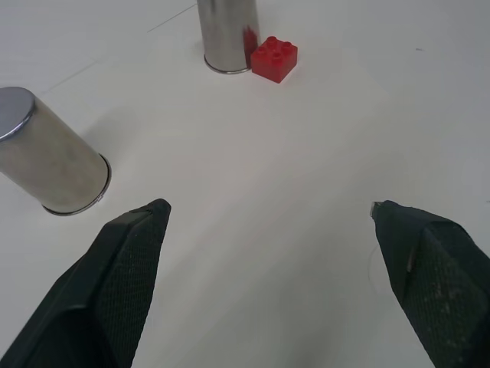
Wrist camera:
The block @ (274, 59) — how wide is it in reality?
Just about 3.5 centimeters.

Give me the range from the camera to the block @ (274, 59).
About 24.8 centimeters.

